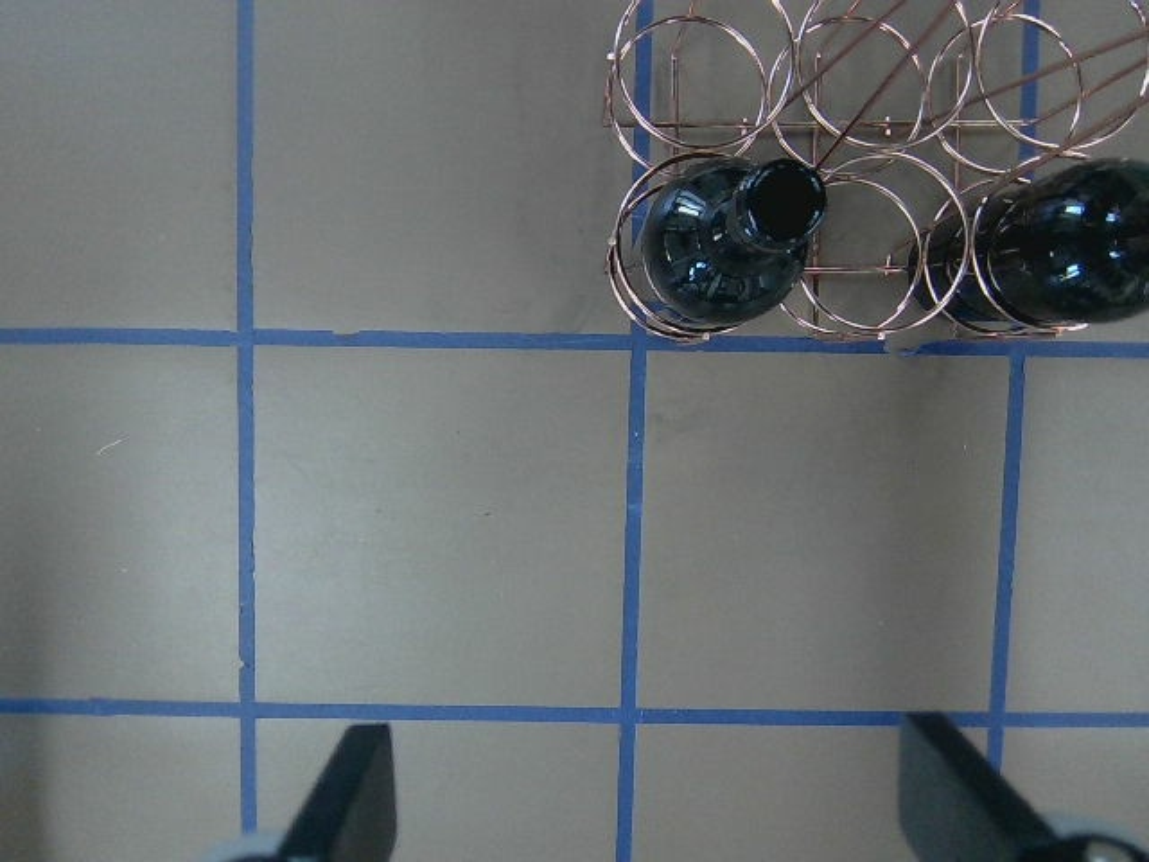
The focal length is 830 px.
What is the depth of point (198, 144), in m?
0.507
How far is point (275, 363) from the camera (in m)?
0.518
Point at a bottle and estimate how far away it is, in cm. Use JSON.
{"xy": [727, 270], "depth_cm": 33.4}
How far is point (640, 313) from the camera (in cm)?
51.4
